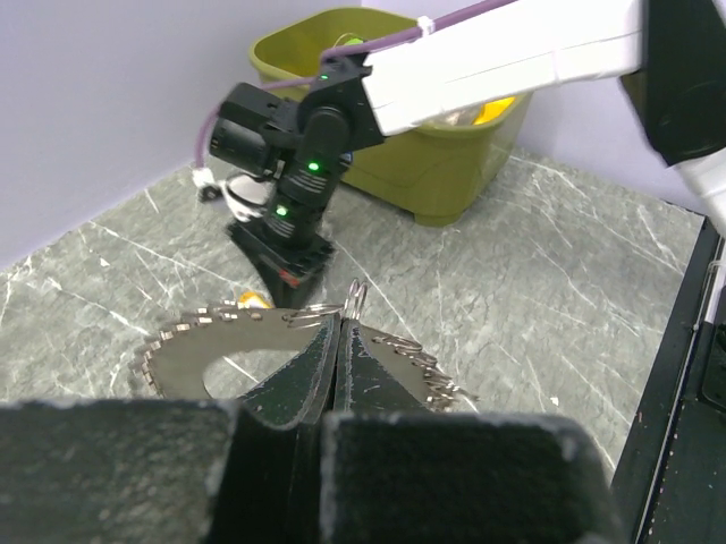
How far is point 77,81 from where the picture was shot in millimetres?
534

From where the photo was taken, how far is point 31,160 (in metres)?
0.535

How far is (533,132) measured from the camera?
79.0cm

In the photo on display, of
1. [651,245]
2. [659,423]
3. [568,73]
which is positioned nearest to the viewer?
[568,73]

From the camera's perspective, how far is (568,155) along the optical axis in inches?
30.72

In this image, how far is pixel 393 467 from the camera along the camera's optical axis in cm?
3.1

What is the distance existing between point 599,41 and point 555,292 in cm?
34.1

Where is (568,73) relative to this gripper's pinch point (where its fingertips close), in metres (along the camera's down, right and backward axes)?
(-0.152, 0.144, -0.144)

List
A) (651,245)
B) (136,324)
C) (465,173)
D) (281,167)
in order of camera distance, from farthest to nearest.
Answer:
(651,245), (465,173), (136,324), (281,167)

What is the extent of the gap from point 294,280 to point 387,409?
0.372 metres

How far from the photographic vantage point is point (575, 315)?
0.532 meters

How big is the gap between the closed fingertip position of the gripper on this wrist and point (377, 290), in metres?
0.403

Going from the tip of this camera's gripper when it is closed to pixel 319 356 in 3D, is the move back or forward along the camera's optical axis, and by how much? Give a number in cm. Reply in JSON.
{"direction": "back", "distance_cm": 4.3}

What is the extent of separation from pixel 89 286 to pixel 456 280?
46.0 centimetres

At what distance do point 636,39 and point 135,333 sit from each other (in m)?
0.530

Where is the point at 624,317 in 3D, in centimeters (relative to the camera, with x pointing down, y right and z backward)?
(5.2, 31.7, -53.2)

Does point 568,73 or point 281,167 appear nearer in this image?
point 568,73

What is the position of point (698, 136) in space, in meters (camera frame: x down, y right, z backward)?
(-0.091, 0.220, -0.288)

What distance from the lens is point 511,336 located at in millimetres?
512

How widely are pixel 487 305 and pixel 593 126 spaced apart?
1.343ft

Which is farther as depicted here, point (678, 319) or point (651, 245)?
point (651, 245)

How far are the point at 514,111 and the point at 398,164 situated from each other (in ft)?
0.513

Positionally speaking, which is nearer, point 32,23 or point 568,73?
point 568,73

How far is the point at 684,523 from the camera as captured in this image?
384mm

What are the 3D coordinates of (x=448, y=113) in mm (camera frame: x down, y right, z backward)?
(-121, 66, -333)

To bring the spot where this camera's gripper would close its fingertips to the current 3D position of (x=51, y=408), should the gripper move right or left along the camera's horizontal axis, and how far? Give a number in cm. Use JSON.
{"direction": "left", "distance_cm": 1.8}

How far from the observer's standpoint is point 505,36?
0.292 meters
